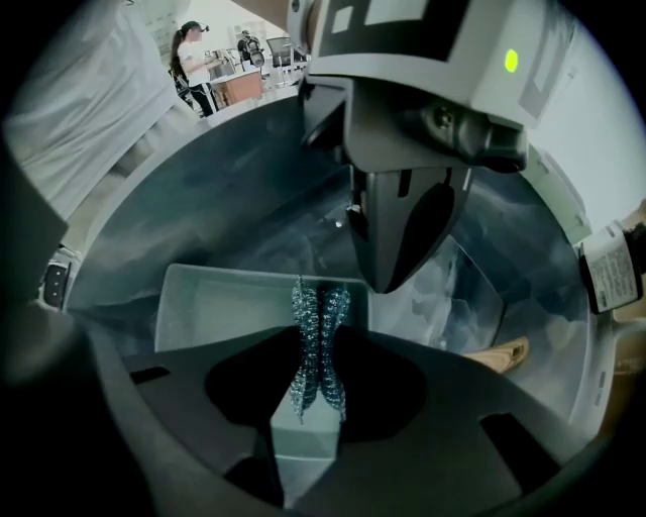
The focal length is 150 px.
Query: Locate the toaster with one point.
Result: No toaster in view.
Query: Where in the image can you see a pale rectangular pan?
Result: (237, 308)
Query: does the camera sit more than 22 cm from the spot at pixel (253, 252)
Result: Nope.
